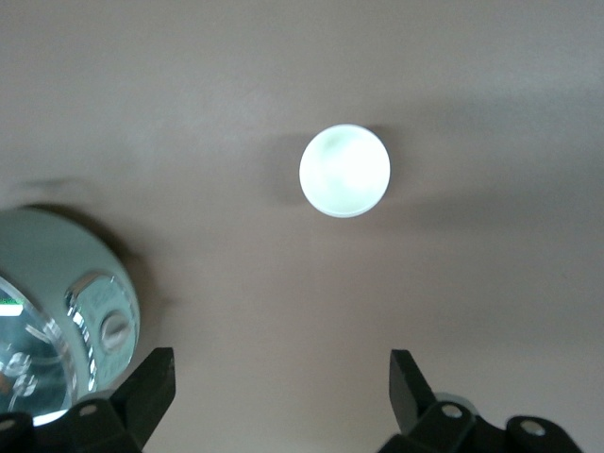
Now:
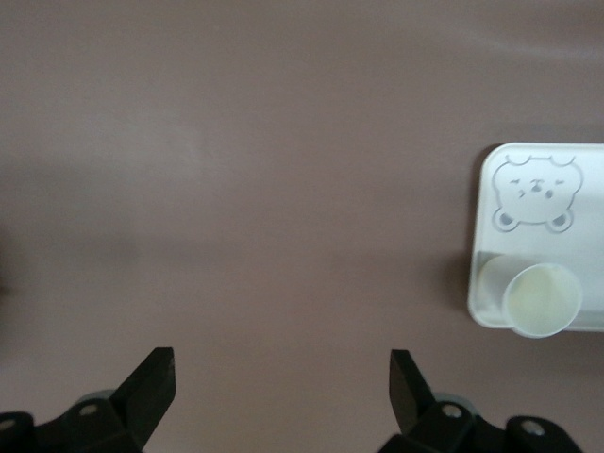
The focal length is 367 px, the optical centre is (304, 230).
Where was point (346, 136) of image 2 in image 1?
[557, 76]
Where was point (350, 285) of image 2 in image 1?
[557, 250]
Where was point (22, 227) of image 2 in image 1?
[182, 233]
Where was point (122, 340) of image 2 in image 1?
[300, 337]
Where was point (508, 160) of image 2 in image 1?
out of view
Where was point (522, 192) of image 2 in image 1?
out of view
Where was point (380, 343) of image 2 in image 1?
[591, 310]
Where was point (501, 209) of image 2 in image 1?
out of view
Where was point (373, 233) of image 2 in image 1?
[586, 188]
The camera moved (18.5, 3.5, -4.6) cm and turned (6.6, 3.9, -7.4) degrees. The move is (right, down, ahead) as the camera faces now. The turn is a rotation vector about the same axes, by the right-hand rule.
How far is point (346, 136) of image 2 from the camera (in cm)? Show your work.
Same point in image 1: (557, 76)
Lens distortion: small
Without the rotation = (557, 76) rotated by (-6.6, -3.9, 7.4) degrees = (527, 158)
Disparity in x = 527 - 346 = 181 px
Pixels from centre = 527 - 304 = 223 px
Depth = (focal length * move right - pixels from centre * move ahead) / disparity = (367 * 18.5 - 223 * (-4.6)) / 181 = (6789.5 - (-1025.8)) / 181 = 7815.3 / 181 = 43.2 cm
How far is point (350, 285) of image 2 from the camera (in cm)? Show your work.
Same point in image 1: (557, 250)
Lens distortion: small
Without the rotation = (557, 250) rotated by (-6.6, -3.9, 7.4) degrees = (519, 321)
Disparity in x = 519 - 350 = 169 px
Pixels from centre = 519 - 304 = 215 px
Depth = (focal length * move right - pixels from centre * move ahead) / disparity = (367 * 18.5 - 215 * (-4.6)) / 169 = (6789.5 - (-989)) / 169 = 7778.5 / 169 = 46.0 cm
